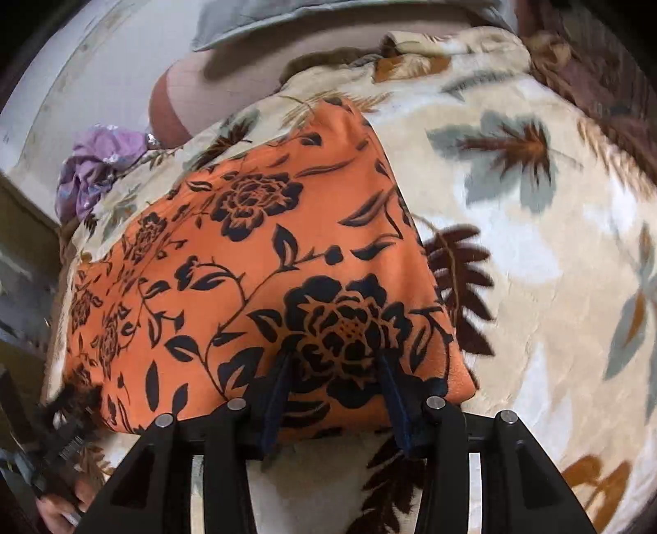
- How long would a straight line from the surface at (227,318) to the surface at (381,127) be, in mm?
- 218 mm
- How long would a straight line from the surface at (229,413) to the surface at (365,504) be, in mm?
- 91 mm
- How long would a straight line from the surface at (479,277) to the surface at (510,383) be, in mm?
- 64 mm
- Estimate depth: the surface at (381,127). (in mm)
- 208 mm
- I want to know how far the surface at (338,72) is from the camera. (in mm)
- 298 mm
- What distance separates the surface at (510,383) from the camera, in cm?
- 10.0 cm
